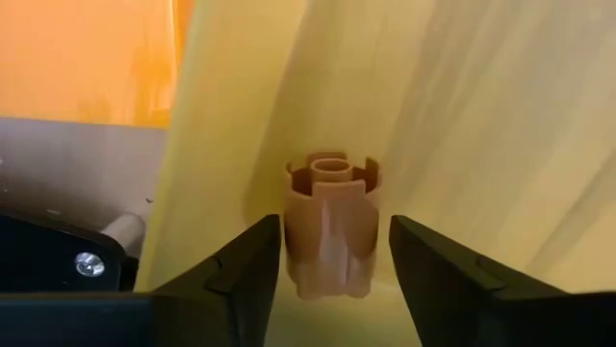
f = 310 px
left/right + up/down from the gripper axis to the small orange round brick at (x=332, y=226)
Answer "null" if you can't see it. Left: 0.1 inches; up: 0.4 inches
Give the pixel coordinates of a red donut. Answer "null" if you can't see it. null
